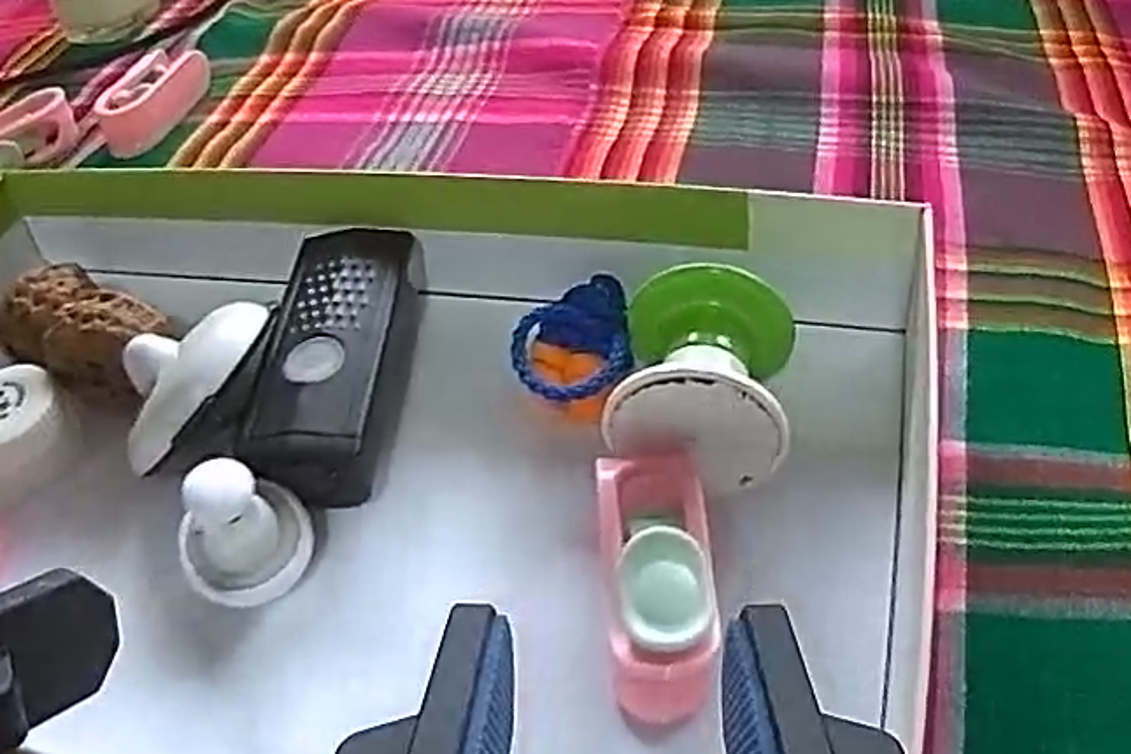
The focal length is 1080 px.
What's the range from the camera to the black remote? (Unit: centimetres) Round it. I'd estimate 20 cm.
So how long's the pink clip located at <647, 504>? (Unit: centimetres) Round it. That's around 5 cm.
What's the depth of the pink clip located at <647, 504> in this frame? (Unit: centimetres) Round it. It's roughly 18 cm from the lens.
